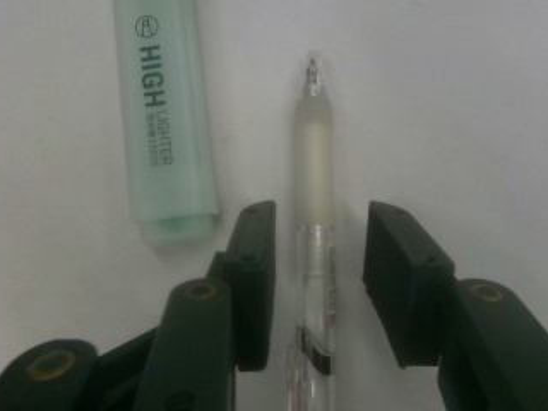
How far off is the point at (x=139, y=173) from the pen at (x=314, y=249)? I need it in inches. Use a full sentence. The real-world distance between the pen at (x=314, y=249) and the point at (x=139, y=173) is approximately 2.1 inches.
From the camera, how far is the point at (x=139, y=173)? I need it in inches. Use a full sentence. The photo places the point at (x=139, y=173) at a depth of 4.2 inches.
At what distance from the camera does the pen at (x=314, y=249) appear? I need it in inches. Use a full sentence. The estimated depth of the pen at (x=314, y=249) from the camera is 4.3 inches.
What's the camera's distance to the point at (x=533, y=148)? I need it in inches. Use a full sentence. The distance from the camera to the point at (x=533, y=148) is 4.5 inches.
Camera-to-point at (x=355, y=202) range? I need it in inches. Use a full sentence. In camera coordinates, the point at (x=355, y=202) has a depth of 4.6 inches.
